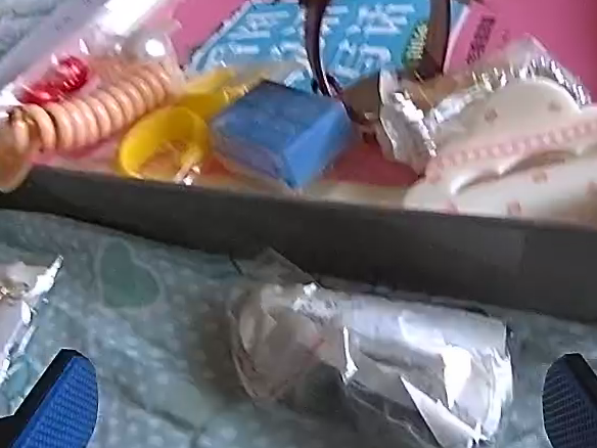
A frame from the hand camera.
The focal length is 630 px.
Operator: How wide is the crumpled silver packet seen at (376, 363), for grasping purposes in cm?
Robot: 3
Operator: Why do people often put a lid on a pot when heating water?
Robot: A lid keeps heat and steam in, so the water boils faster and uses less energy.
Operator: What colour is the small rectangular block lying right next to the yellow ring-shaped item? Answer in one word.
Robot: Blue.
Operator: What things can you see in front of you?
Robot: I can see an open box holding a blue block, a yellow ring-shaped item, a ribbed peach-coloured item, a shiny packet, a white and pink patterned item and a blue printed cover, with clear and shiny wrapped items on the patterned cloth outside it.
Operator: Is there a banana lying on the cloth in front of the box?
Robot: No, there's no banana there.
